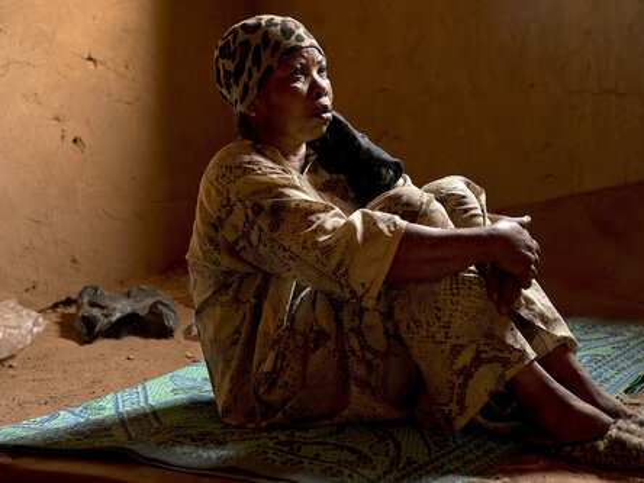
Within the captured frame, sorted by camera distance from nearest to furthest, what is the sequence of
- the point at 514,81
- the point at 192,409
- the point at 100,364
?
the point at 192,409, the point at 100,364, the point at 514,81

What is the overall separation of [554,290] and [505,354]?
2.30m

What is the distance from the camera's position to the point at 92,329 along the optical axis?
3.93 m

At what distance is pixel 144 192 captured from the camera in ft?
15.9

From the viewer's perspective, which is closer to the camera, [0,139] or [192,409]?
[192,409]

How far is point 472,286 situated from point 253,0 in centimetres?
405

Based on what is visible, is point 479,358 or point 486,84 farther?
point 486,84

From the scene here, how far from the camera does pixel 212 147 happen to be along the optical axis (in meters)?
5.32

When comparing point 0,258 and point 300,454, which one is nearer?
point 300,454

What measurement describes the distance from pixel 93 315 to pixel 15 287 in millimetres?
486

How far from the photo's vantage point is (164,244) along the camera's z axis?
16.5 feet

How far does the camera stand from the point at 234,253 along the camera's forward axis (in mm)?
2213

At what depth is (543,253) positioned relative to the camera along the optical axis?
4274 millimetres

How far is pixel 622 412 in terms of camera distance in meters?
2.05

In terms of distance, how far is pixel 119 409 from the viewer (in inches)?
101

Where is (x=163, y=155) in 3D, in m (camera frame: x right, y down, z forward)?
(-0.97, -0.52, 4.97)

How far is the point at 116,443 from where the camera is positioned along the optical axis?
2153 millimetres

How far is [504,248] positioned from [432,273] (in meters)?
0.19

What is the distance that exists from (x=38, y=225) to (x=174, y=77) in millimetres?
1353

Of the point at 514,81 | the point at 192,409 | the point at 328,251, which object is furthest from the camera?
the point at 514,81

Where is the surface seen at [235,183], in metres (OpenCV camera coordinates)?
(-0.22, -0.15, 2.10)

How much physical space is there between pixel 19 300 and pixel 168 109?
5.02ft

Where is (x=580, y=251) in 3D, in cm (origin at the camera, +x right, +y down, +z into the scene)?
(132, 5, 416)
